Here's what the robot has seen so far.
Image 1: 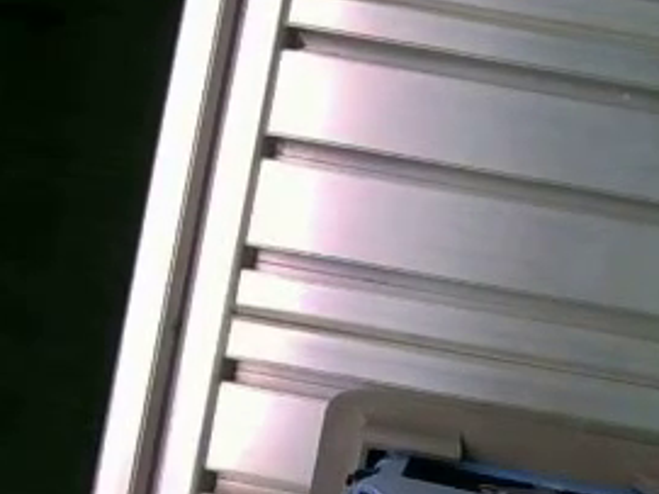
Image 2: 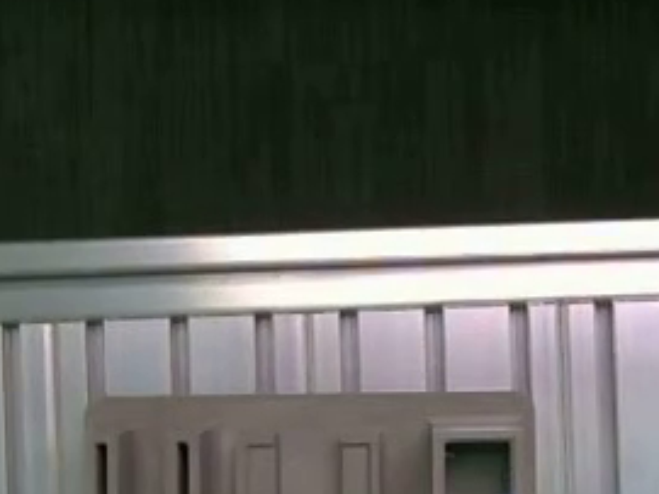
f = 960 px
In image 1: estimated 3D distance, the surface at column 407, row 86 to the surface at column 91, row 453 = 950 millimeters
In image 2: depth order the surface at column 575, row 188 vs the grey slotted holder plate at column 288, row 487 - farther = The surface at column 575, row 188
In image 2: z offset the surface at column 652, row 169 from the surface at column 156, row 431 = 804 millimeters
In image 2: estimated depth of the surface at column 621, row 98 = 1262 millimeters
